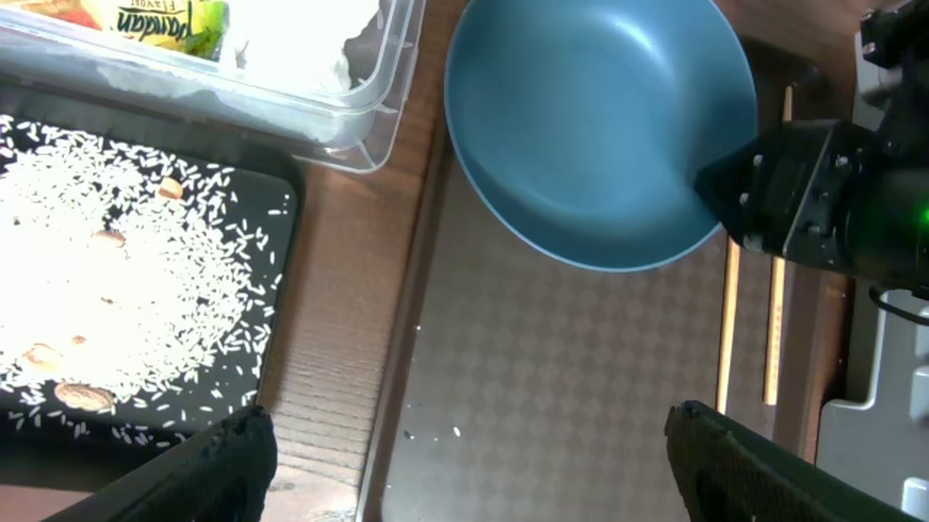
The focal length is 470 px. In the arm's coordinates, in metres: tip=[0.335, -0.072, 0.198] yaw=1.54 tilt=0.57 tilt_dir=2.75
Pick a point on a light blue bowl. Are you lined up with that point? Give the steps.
Light blue bowl: pixel (601, 87)
Spot straight below the gripper: (393, 340)
Error right in the picture: about 0.140 m
Error up in the picture: about 0.174 m
Picture right, in the arm's axes = (cos(yaw), sin(yaw)) = (cos(1.54), sin(1.54)) = (0.031, 1.000)
Picture up, in the arm's axes = (-sin(yaw), cos(yaw)) = (-1.000, 0.031)
Move = error right * picture right + error up * picture up = 0.140 * (0.031, 1.000) + 0.174 * (-1.000, 0.031) = (-0.170, 0.145) m
New position = tip + move = (0.335, -0.072) + (-0.170, 0.145) = (0.165, 0.073) m
Distance to move = sqrt((-0.170)^2 + 0.145^2) = 0.223 m
Lined up (within 0.02 m)? 0.223 >= 0.02, so no
